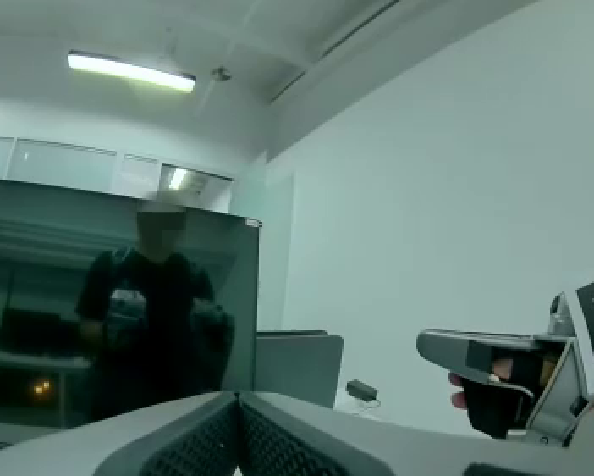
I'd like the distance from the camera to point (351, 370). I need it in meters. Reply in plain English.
The distance from the camera to point (351, 370) comes out to 1.65 metres.
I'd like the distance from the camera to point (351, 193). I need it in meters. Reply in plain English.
The range from the camera to point (351, 193) is 2.04 metres.
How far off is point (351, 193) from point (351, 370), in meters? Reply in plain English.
Taking depth into account, point (351, 370) and point (351, 193) are 1.30 metres apart.
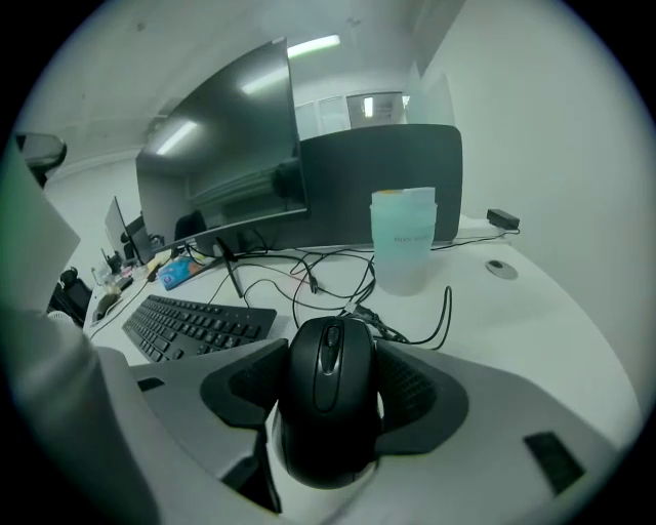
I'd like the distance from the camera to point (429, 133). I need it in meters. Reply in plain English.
The distance from the camera to point (429, 133) comes out to 0.20 metres.
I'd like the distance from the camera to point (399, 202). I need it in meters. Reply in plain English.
The range from the camera to point (399, 202) is 0.14 metres.
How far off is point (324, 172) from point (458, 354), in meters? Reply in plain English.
Taking depth into account, point (458, 354) and point (324, 172) are 0.35 metres apart.
